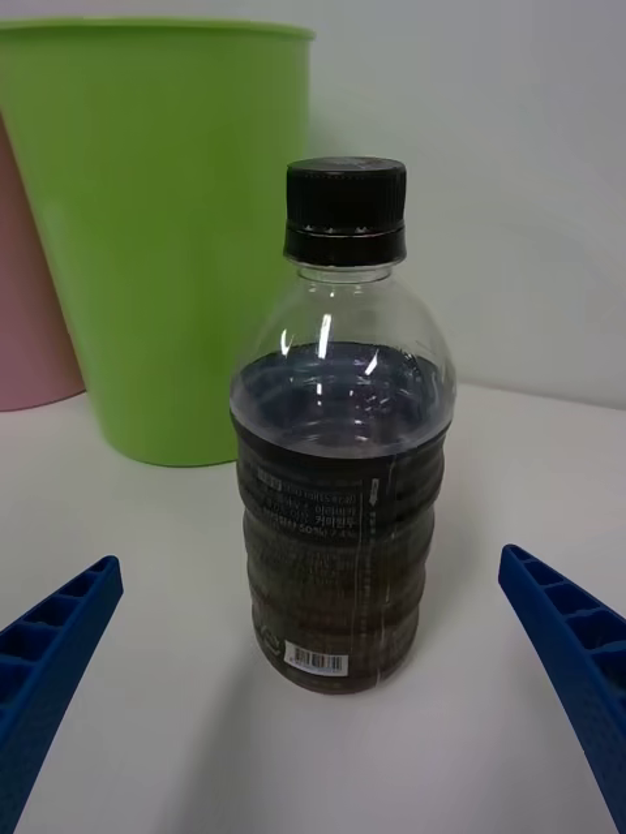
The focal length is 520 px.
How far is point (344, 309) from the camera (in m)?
0.13
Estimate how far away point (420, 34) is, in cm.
29.8
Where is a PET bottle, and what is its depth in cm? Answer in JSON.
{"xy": [342, 443], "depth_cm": 13.1}
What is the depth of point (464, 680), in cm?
20.0
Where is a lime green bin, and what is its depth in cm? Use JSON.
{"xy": [163, 235], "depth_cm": 23.6}
